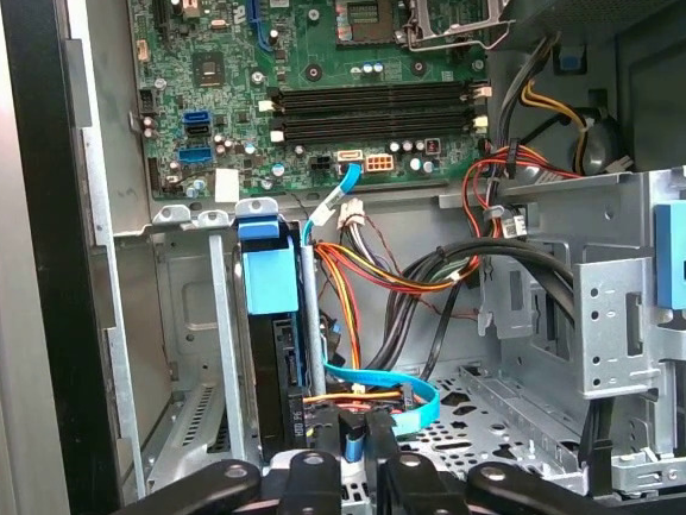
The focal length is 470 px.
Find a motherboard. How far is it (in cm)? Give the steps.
Location: (281, 76)
Opposite edges: (138, 84), (480, 84)
Span in the image = 480 - 138 = 342 px
True span ~ 24.1 cm
Depth = focal length * true span / span in the image = 470 * 24.1 / 342 = 33.1 cm
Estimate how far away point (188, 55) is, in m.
0.325
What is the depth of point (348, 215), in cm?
33.7
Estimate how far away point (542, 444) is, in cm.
24.9
